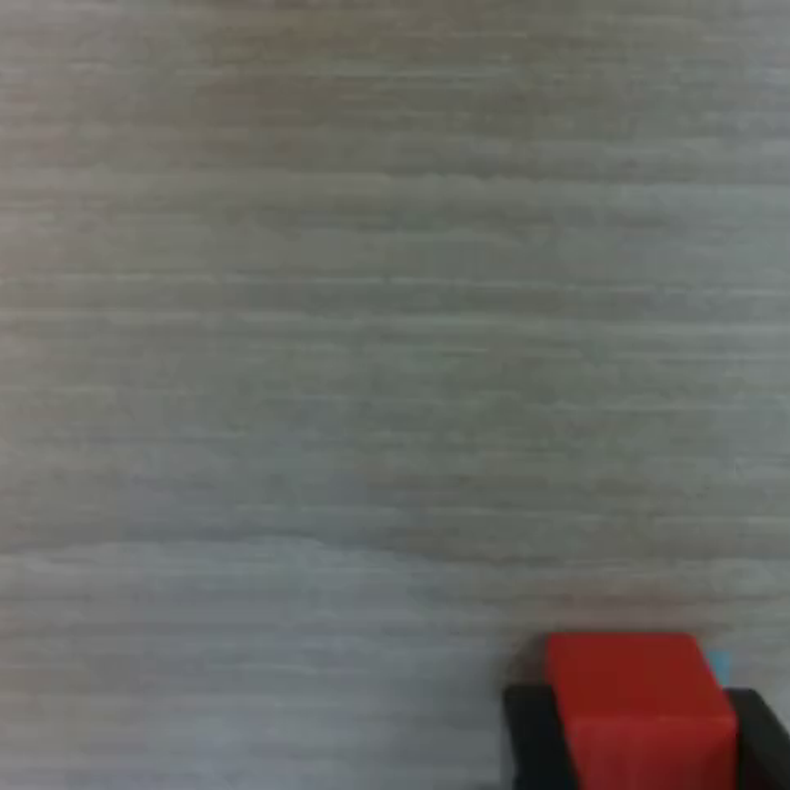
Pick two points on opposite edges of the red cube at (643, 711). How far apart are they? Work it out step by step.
Real size ~ 2.5 cm
Endpoints: (558, 711), (733, 711)
Apparent size = 733 - 558 = 175 px
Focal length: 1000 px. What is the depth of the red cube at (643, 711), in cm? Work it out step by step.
Depth = focal length * real size / apparent size = 1000 * 2.5 / 175 = 14.3 cm
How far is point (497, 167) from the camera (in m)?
0.150
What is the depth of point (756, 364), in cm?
15.7
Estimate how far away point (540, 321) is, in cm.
15.6
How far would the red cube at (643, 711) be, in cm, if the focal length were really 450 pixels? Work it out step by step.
Depth = focal length * real size / apparent size = 450 * 2.5 / 175 = 6.4 cm
